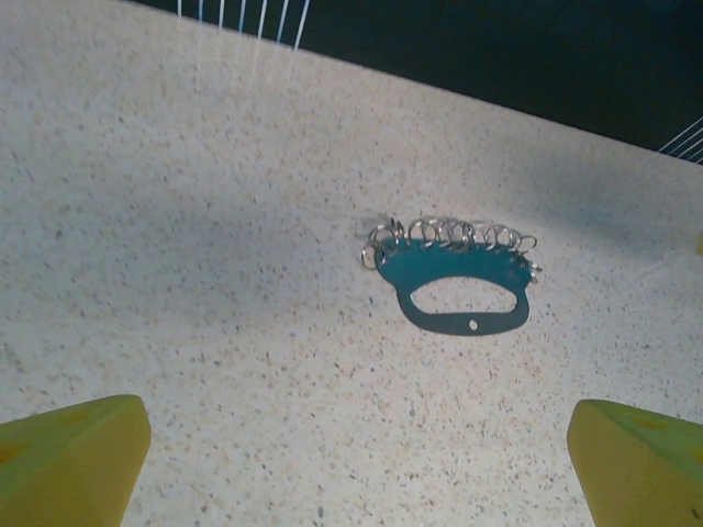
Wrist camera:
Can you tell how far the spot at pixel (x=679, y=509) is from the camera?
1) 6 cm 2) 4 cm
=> 1) 6 cm
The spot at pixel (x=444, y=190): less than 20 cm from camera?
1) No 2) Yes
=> 1) No
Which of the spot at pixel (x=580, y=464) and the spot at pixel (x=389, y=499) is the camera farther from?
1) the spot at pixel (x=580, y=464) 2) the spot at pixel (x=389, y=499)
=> 2) the spot at pixel (x=389, y=499)
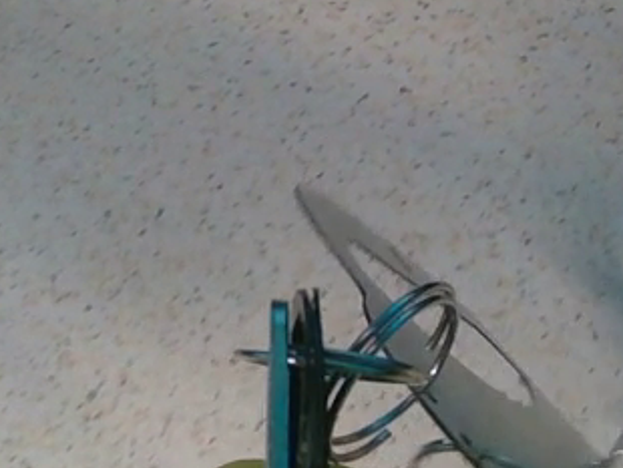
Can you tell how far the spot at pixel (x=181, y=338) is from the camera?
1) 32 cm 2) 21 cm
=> 1) 32 cm
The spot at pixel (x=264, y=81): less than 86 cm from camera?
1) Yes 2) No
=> 1) Yes
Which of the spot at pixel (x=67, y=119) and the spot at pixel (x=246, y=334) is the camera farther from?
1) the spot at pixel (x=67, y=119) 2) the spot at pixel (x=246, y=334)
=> 1) the spot at pixel (x=67, y=119)
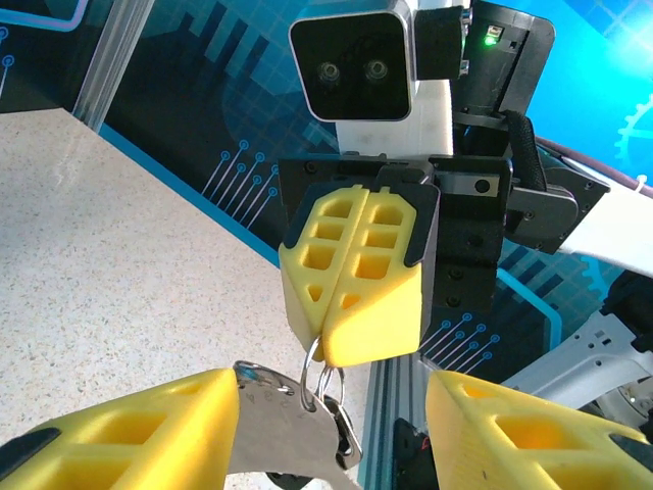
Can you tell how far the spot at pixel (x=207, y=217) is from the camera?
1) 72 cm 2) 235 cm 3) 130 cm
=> 1) 72 cm
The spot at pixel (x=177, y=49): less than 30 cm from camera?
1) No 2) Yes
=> 1) No
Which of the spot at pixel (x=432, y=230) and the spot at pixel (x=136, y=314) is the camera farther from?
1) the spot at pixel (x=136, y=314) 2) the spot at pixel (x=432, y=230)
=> 1) the spot at pixel (x=136, y=314)
